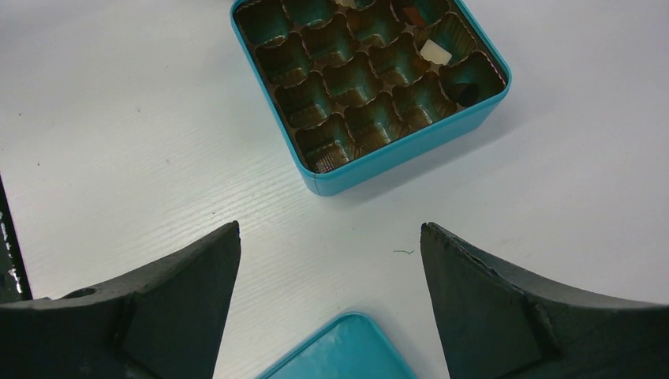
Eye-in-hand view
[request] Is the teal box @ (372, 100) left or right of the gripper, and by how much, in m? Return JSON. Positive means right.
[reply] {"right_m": 0.035}
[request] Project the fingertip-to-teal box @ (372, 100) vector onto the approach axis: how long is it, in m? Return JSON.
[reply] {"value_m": 0.155}
